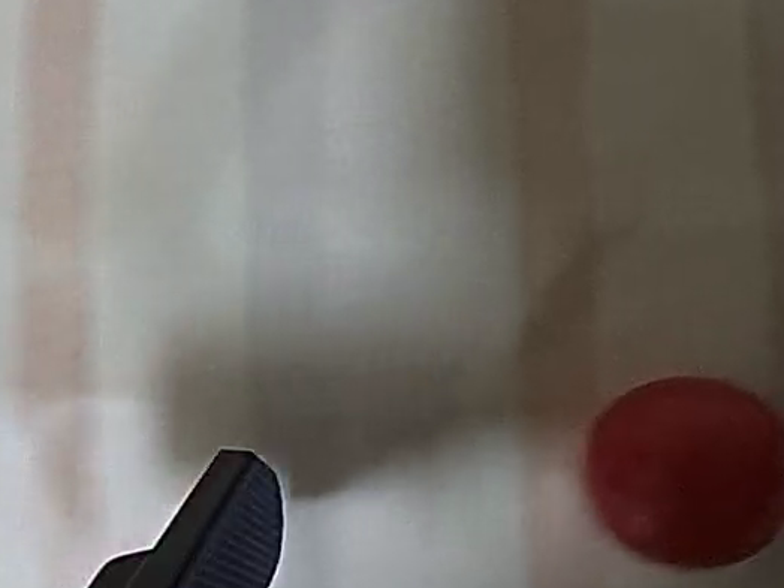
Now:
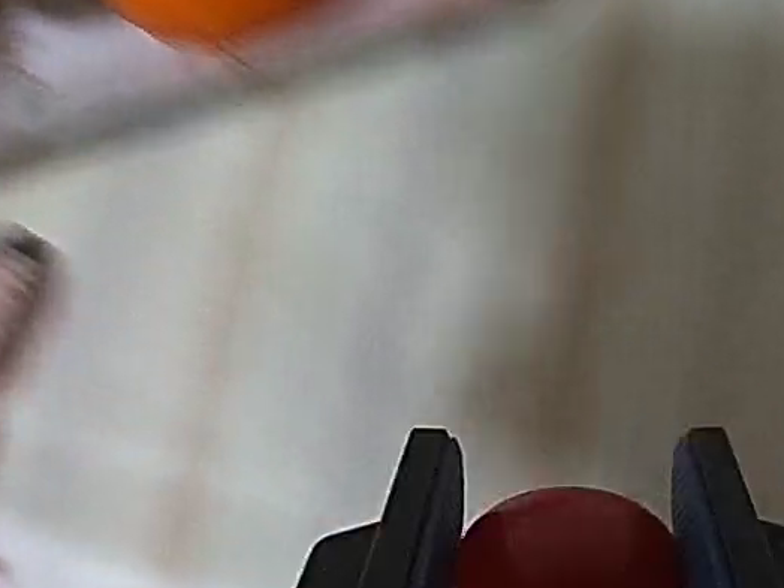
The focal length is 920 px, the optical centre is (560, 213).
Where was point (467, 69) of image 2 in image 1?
out of view
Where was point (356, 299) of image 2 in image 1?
out of view
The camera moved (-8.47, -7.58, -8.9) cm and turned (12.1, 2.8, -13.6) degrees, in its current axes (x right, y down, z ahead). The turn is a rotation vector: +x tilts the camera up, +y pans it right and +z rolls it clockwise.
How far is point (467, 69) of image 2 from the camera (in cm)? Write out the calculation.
Same point in image 1: out of view, so can't triangulate
Depth by eye ≈ 25.0 cm
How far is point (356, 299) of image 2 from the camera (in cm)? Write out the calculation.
Same point in image 1: out of view, so can't triangulate
Depth by eye ≈ 22.8 cm
